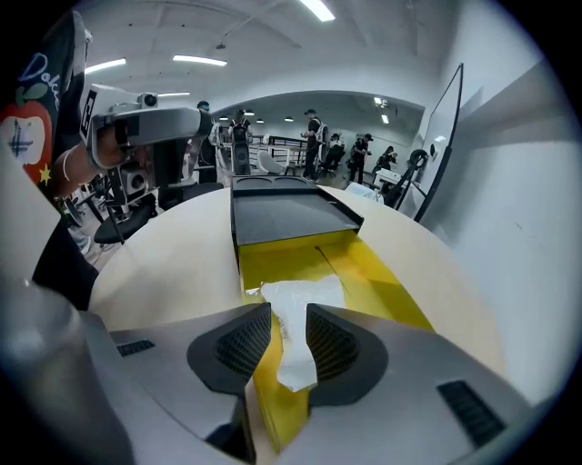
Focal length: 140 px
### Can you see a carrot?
No.

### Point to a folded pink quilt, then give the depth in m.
No folded pink quilt in view, so I can't say.

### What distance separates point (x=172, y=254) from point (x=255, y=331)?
Approx. 0.227m.

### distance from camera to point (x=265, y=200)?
Approx. 0.258m.

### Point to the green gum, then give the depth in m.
I can't spot any green gum.

